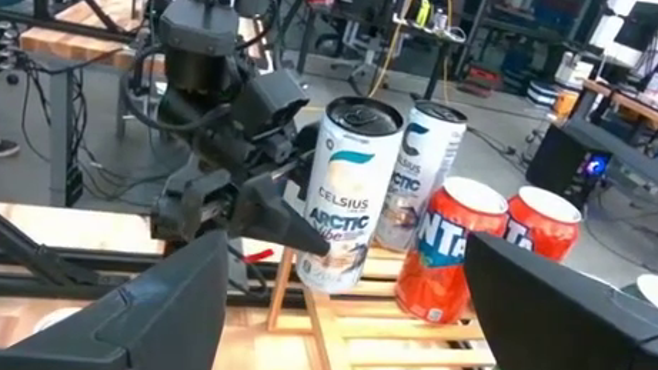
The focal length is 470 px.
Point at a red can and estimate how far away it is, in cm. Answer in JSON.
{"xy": [466, 209], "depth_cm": 36.2}
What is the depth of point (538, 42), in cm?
518.2
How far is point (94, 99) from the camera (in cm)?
280.4
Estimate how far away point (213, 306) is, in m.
0.091
